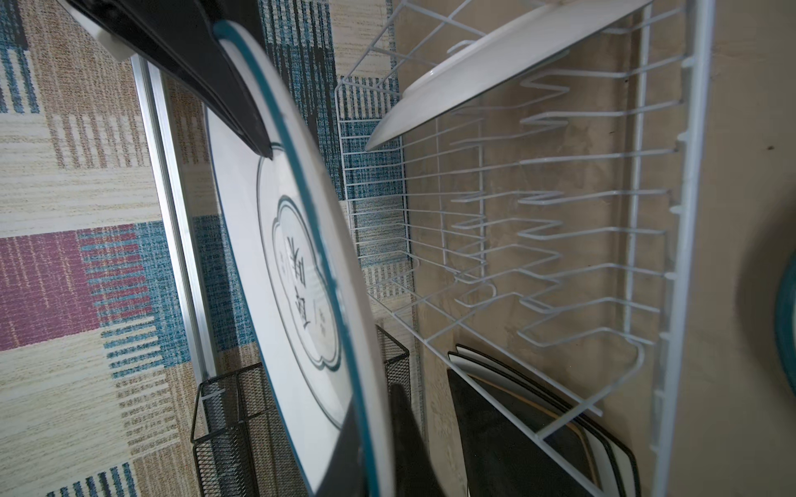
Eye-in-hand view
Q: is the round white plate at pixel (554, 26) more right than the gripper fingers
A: yes
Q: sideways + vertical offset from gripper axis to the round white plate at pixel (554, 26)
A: 0.082 meters to the right and 0.113 meters up
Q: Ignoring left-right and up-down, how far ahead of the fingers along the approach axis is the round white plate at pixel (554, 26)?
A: 0.095 meters
